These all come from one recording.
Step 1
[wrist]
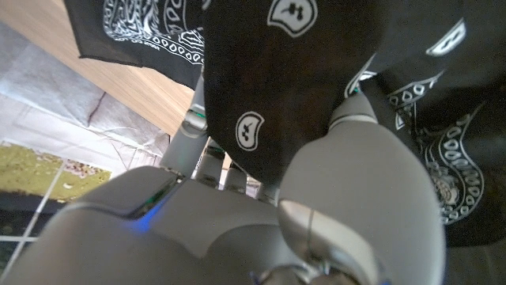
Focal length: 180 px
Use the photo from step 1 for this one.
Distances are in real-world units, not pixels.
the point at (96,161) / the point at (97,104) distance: 129 mm.
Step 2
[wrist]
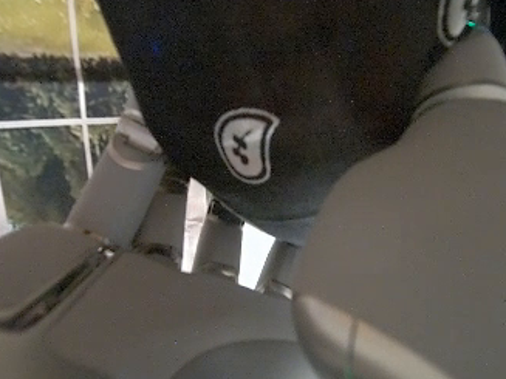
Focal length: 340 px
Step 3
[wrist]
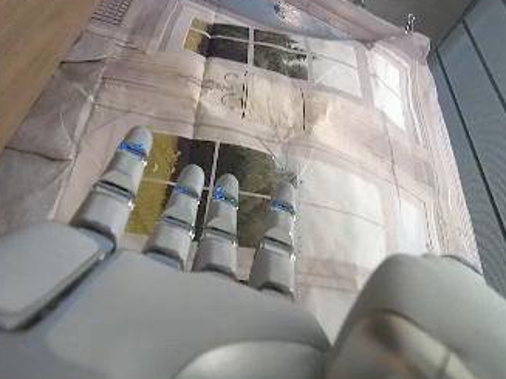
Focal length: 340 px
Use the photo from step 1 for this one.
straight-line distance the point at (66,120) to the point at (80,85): 81 mm.
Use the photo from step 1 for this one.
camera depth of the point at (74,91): 402 mm.
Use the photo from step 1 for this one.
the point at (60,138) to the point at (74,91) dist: 104 mm.
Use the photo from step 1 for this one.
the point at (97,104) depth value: 437 mm.
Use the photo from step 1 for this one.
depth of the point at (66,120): 391 mm.
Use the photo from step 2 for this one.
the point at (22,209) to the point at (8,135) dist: 66 mm.
